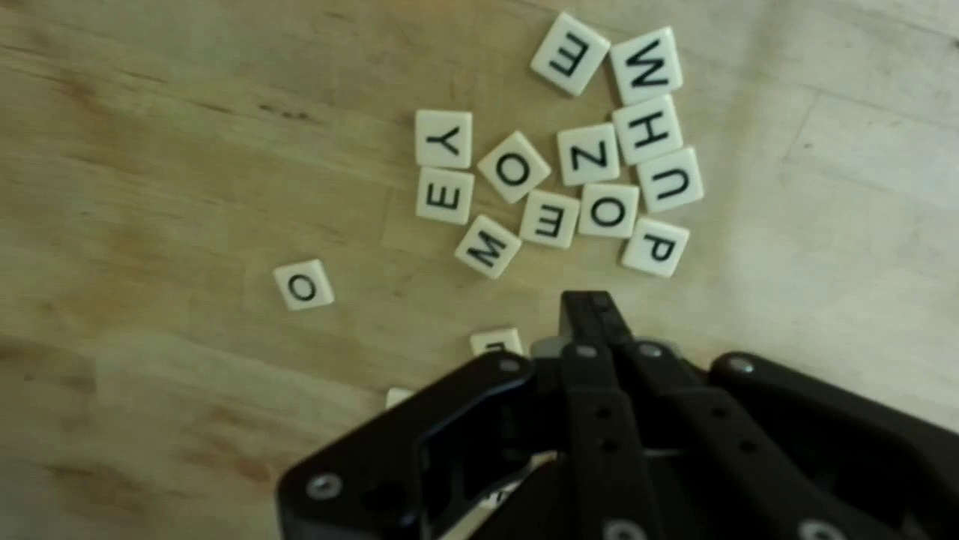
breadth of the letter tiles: 2 cm.
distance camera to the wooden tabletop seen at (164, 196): 21 cm.
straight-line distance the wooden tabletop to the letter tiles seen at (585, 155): 16 cm.
